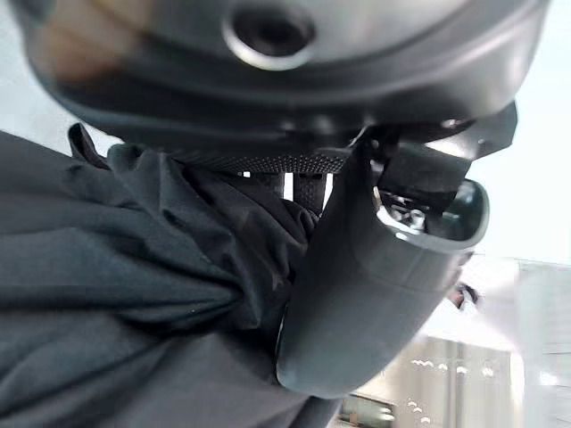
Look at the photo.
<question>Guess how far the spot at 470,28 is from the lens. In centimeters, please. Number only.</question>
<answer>4.1</answer>
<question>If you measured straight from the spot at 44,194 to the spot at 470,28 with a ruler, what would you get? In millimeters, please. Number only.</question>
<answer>151</answer>
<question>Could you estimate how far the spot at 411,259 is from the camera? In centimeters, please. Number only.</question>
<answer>6.6</answer>
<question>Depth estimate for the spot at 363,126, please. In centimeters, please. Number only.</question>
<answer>6.2</answer>
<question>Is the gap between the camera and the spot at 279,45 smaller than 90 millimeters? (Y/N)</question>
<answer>Y.</answer>
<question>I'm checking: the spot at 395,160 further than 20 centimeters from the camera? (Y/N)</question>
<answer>N.</answer>
